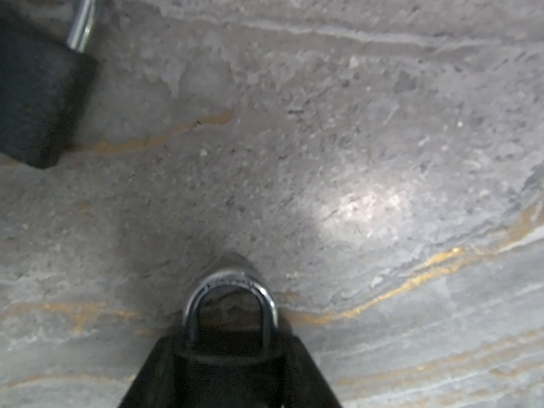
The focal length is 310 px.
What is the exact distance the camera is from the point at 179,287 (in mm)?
91

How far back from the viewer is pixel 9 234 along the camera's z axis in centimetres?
8.0

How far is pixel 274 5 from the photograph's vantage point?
73mm

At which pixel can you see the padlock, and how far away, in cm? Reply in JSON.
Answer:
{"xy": [229, 404], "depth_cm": 8.6}

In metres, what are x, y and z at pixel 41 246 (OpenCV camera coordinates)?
(-0.068, 0.012, 0.082)

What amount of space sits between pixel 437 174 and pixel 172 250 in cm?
7.7

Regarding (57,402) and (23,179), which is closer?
(23,179)

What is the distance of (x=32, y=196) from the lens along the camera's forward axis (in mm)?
78

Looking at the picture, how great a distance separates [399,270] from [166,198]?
0.071m

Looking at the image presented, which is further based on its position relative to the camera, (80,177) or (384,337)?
(384,337)

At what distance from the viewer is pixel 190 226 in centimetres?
8.6

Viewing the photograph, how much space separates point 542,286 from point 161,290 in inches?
4.45

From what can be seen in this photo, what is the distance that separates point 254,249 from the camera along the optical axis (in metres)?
0.090

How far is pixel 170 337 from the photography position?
9.1 cm

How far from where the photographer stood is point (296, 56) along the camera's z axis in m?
0.077

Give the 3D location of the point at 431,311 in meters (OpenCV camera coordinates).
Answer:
(0.047, 0.030, 0.102)

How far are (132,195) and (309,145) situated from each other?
1.99 inches
